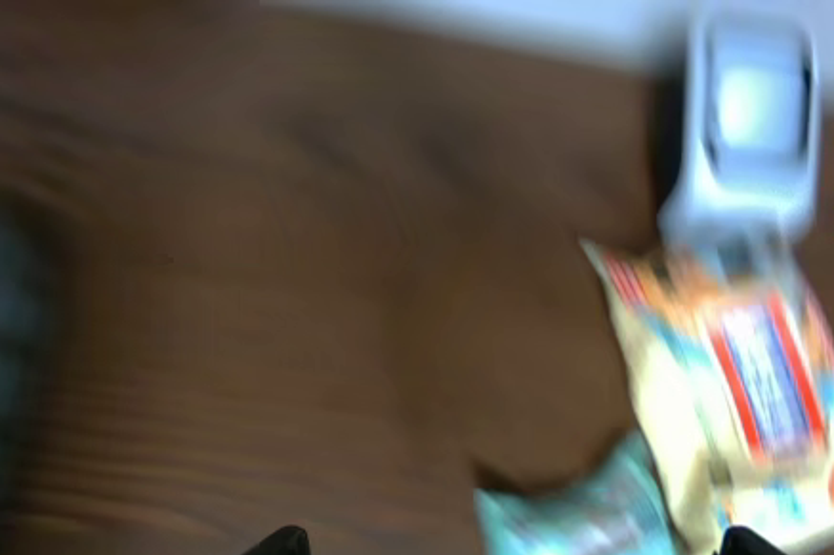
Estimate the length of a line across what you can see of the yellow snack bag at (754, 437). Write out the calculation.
Real size: about 17.7 cm
Opposite edges: (691, 251), (793, 549)
Apparent size = sqrt((793 - 691)^2 + (549 - 251)^2) = 315 px
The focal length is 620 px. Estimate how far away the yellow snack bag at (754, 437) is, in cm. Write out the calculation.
Distance from the camera = focal length * real size / apparent size = 620 * 17.7 / 315 = 34.8 cm
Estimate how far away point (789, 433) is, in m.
0.34
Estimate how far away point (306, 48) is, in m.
0.40
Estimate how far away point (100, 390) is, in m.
0.33
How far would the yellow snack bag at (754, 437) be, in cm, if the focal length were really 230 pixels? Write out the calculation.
Distance from the camera = focal length * real size / apparent size = 230 * 17.7 / 315 = 12.9 cm
